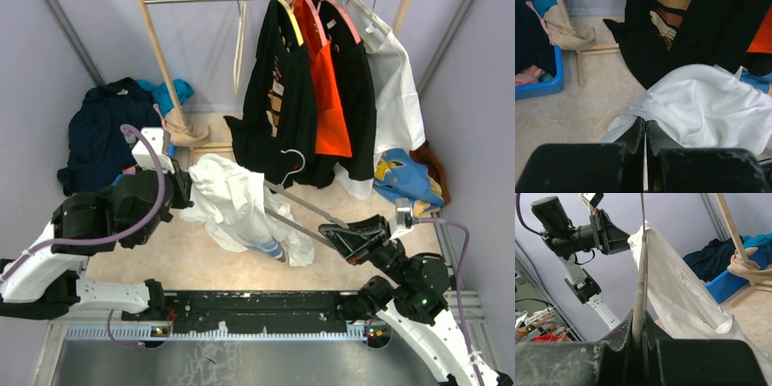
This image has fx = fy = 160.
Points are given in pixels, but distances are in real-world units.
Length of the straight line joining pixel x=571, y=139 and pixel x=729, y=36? 52.2 cm
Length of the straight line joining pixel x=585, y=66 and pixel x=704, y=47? 42.6 cm
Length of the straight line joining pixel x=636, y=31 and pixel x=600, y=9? 22.2 cm
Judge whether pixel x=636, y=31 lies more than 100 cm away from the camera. nope
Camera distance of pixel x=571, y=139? 49.7 cm
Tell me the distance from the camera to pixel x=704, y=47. 41.2 cm
